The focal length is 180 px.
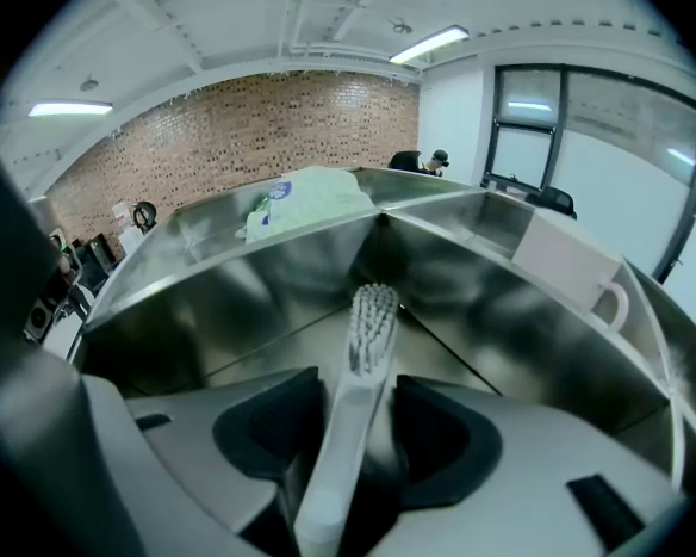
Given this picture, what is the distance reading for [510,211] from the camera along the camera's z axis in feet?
0.656

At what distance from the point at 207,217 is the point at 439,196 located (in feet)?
1.375

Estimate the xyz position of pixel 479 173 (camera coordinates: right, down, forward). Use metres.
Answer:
(1.920, -1.572, 2.071)

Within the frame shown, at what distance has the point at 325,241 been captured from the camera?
0.121 meters

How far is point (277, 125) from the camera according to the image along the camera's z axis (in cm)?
223.0

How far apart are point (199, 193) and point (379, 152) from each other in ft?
10.544

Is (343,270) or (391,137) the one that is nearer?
(343,270)

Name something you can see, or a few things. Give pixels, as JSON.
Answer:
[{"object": "white toothbrush", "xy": [356, 361]}]

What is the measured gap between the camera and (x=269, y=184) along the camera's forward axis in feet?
1.173

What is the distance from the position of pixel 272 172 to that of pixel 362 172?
2953 mm

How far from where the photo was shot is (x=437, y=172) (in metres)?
1.999

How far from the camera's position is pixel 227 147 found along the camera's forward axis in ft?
7.130

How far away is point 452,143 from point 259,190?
3124 millimetres

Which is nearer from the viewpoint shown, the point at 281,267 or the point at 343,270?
the point at 281,267

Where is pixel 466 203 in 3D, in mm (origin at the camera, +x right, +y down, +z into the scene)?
(153, -99, 198)

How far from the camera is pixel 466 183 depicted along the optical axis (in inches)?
85.43

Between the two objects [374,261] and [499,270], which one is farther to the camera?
[374,261]

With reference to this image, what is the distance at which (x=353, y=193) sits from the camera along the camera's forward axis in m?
0.180
